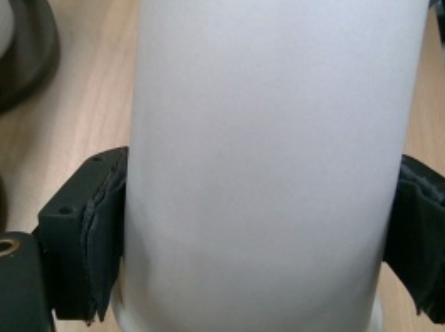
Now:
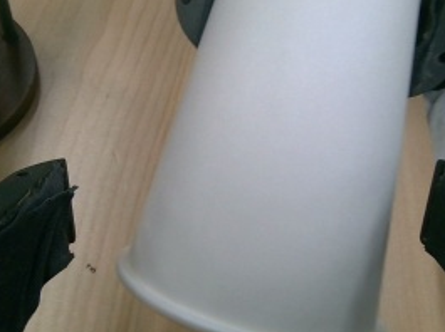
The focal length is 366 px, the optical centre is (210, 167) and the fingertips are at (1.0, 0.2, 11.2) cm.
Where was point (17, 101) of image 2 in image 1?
[39, 60]
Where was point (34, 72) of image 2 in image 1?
[53, 33]
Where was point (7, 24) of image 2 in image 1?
out of view
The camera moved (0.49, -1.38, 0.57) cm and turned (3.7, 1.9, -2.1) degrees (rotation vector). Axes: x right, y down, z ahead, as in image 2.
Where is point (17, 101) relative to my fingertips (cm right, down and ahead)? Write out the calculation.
In image 1: (39, 60)
Lens distortion: small
Corrected for the turn = (39, 60) rotated by (-3.7, -1.9, 2.1) degrees = (31, 77)
Shift in y = 77 − 101 = -24 px
Pixels from centre = 77 − 167 = -90 px
Depth = (focal length × move down − pixels from centre × move ahead) / shift = (366 × (-1.38) − (-90) × 0.57) / (-24) = (-505.08 − (-51.3)) / (-24) = -453.78 / (-24) = 18.9 cm
Right of the camera = (x − centre x) × depth / focal length = (17 − 210) × 18.9 / 366 = -10.0 cm
Down from the camera = (y − centre y) × depth / focal length = (101 − 167) × 18.9 / 366 = -3.4 cm
Offset = (right, down, depth) − fingertips = (-10.0, -3.4, 18.9) − (1.0, 0.2, 11.2) = (-11.0, -3.6, 7.7) cm
Would closing now pinch that exact spot? no
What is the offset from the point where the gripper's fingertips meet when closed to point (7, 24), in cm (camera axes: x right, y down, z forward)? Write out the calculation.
In image 1: out of view, so can't triangulate
Estimated depth ≈ 19.7 cm
Right of the camera = (x − centre x) × depth / focal length = (7 − 210) × 19.7 / 366 = -10.9 cm
Down from the camera = (y − centre y) × depth / focal length = (24 − 167) × 19.7 / 366 = -7.7 cm
Offset = (right, down, depth) − fingertips = (-10.9, -7.7, 19.7) − (1.0, 0.2, 11.2) = (-11.9, -7.9, 8.5) cm
Would closing now pinch that exact spot? no
